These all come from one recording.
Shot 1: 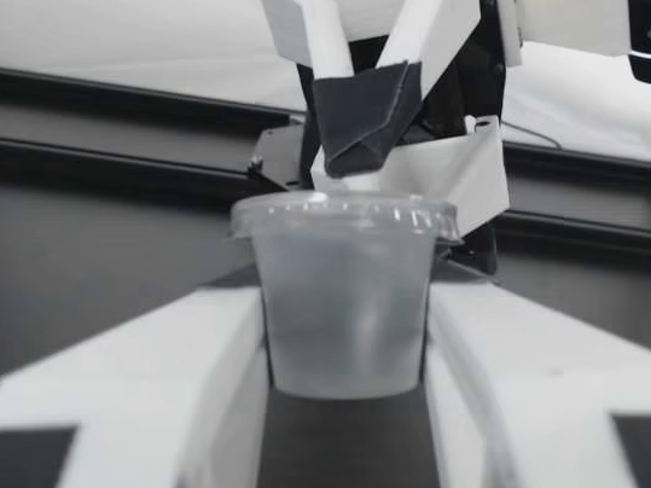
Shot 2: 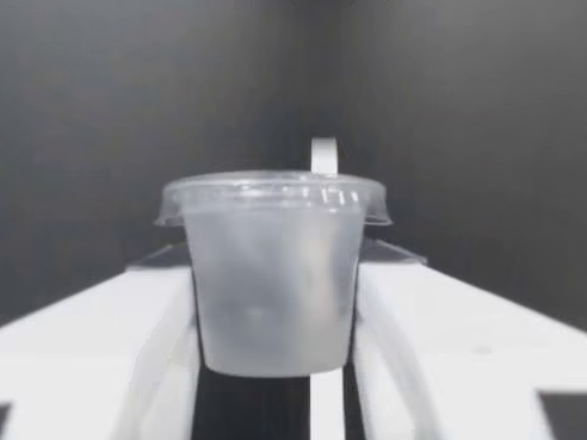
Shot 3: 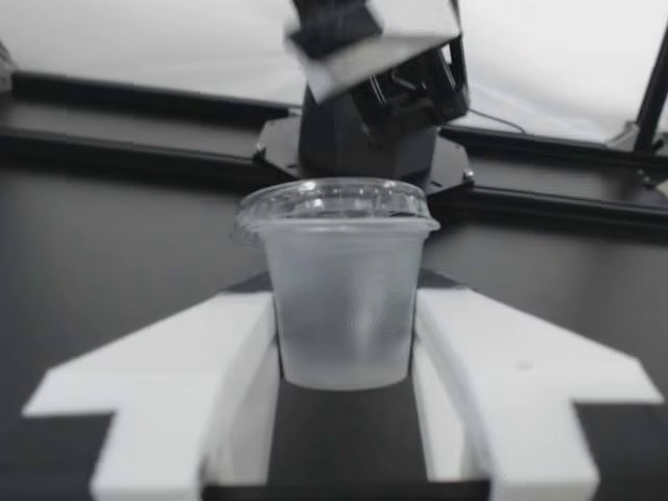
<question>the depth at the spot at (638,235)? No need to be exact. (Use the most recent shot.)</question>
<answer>approximately 0.58m</answer>
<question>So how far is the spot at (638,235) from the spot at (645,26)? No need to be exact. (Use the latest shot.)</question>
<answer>approximately 0.38m</answer>
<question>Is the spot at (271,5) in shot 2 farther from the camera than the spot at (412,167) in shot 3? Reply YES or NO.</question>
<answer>NO</answer>
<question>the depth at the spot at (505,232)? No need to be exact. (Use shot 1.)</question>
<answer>approximately 0.59m</answer>
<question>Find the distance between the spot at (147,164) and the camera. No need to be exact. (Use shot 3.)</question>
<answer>approximately 0.58m</answer>
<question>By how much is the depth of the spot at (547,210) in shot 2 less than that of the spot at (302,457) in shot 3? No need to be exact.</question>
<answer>0.09m</answer>
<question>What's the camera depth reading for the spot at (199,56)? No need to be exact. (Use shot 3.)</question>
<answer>approximately 0.85m</answer>
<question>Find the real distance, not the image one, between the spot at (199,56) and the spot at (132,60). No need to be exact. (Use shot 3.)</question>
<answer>approximately 0.08m</answer>
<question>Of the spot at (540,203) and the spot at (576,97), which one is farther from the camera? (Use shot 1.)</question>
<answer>the spot at (576,97)</answer>
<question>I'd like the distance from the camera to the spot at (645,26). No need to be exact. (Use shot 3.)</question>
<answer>approximately 0.82m</answer>
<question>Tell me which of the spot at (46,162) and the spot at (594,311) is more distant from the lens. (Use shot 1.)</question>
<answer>the spot at (46,162)</answer>
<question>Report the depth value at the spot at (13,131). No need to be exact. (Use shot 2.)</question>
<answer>approximately 0.24m</answer>
